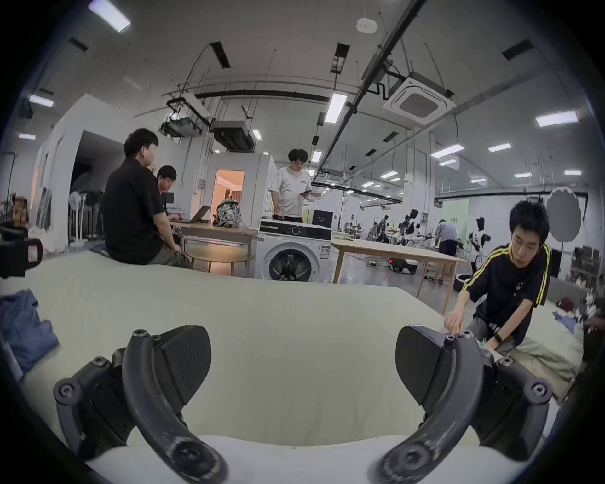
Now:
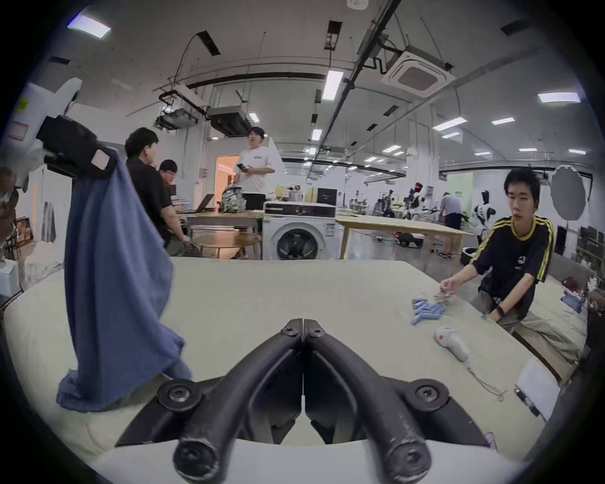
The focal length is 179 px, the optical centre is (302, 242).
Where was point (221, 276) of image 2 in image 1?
[210, 292]
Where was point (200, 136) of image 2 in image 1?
[202, 147]
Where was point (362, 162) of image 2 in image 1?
[359, 186]
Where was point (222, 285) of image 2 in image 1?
[209, 301]
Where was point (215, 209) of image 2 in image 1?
[209, 221]
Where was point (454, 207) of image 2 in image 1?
[450, 234]
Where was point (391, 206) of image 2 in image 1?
[386, 232]
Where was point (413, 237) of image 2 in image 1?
[407, 263]
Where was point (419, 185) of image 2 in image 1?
[414, 212]
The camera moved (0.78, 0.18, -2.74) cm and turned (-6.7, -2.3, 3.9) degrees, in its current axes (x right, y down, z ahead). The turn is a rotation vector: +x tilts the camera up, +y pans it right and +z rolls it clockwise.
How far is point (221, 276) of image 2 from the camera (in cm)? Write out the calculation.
In image 1: (210, 292)
Lens distortion: too large to triangulate
Depth ≈ 72.2 cm
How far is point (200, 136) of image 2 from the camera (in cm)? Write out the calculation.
In image 1: (202, 147)
Lens distortion: too large to triangulate
Depth ≈ 486.8 cm
